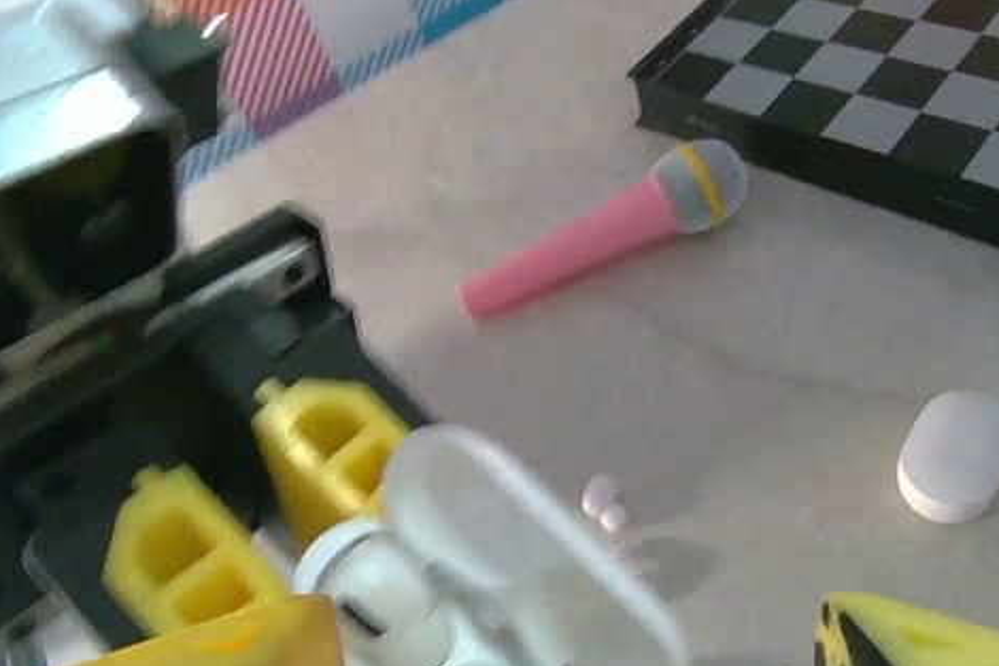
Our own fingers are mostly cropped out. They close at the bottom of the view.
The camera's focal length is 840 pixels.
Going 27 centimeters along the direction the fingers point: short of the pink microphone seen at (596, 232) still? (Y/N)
Y.
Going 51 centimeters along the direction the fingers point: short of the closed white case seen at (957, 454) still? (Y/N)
N.
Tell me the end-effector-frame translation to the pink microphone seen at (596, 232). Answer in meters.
Right: 0.015 meters, down: 0.093 meters, forward: 0.383 meters.
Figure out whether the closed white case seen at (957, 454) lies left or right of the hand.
Right.
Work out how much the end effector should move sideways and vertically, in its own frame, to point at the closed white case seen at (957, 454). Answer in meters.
Right: 0.164 meters, down: 0.133 meters.
